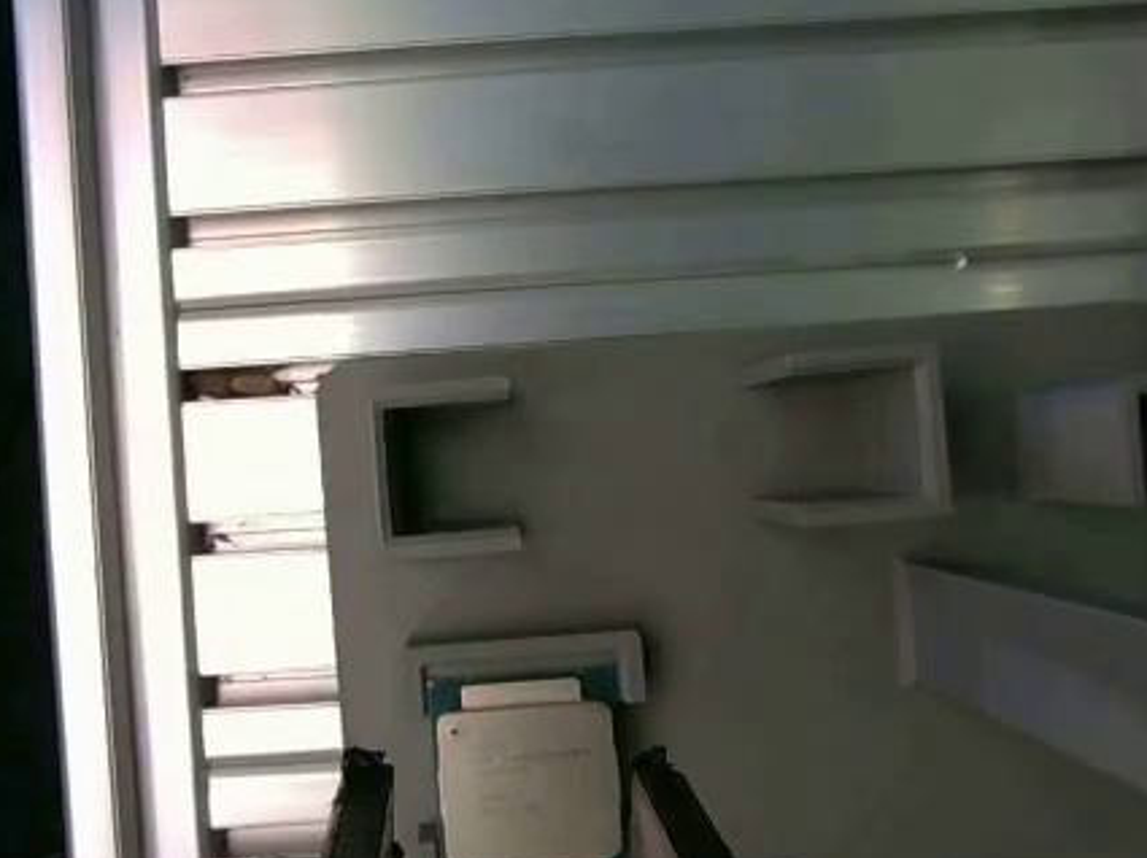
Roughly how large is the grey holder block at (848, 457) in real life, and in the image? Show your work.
Real size ≈ 3.8 cm
Opposite edges: (840, 349), (853, 524)
Size in pixels = √((853 - 840)² + (524 - 349)²) = 175 px
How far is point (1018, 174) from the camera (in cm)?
27.5
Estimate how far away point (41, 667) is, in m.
1.104
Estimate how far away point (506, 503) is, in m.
0.271
